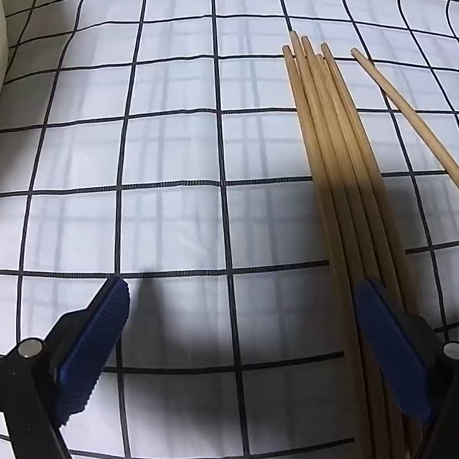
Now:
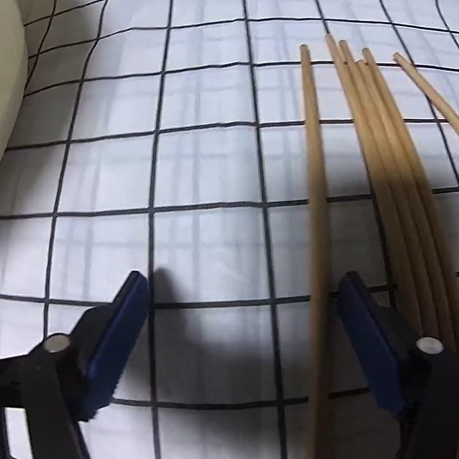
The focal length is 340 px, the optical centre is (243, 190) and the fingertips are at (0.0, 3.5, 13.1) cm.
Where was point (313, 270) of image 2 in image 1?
[268, 244]
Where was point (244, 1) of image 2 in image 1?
out of view
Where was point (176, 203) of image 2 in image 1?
[142, 181]
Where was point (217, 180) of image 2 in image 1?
[180, 161]
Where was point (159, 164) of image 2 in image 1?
[127, 146]
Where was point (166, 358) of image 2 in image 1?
[130, 328]
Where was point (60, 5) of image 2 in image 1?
out of view
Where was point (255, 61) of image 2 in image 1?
[220, 54]
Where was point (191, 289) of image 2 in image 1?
[154, 260]
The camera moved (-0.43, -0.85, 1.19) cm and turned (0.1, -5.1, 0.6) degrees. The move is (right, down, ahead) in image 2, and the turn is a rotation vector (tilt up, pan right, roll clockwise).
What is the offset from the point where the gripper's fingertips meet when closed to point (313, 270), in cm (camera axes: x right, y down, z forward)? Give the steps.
Same point in image 1: (268, 244)
Lens distortion: too large to triangulate
Depth ≈ 12.6 cm
Right of the camera ≈ 2.7 cm
Down from the camera ≈ 3.1 cm
Offset = (right, down, depth) - fingertips = (2.7, 3.1, 12.6) - (0.0, 3.5, 13.1) = (2.7, -0.4, -0.5) cm
Is that point where the fingertips would close? maybe
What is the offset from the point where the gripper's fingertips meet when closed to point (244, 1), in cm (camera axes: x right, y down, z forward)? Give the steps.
Same point in image 1: out of view, so can't triangulate
Depth ≈ 19.2 cm
Right of the camera ≈ 0.0 cm
Down from the camera ≈ -11.9 cm
Offset = (right, down, depth) - fingertips = (0.0, -11.9, 19.2) - (0.0, 3.5, 13.1) = (0.0, -15.4, 6.1) cm
Is that point where the fingertips would close? no
